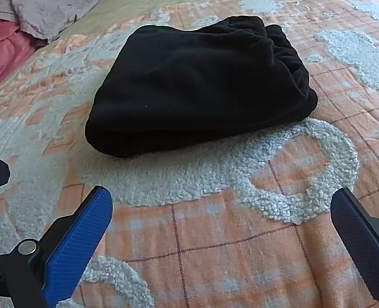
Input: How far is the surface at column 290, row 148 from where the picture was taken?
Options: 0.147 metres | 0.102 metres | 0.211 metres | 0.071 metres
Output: 0.211 metres
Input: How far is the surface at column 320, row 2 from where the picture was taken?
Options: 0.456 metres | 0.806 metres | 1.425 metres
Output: 0.456 metres
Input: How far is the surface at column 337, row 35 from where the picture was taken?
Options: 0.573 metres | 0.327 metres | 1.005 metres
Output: 0.327 metres
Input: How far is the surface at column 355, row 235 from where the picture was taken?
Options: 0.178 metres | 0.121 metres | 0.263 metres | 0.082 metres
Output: 0.082 metres
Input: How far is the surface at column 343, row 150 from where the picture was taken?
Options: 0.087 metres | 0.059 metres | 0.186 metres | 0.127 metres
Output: 0.186 metres
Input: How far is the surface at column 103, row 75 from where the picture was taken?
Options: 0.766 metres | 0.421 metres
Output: 0.421 metres
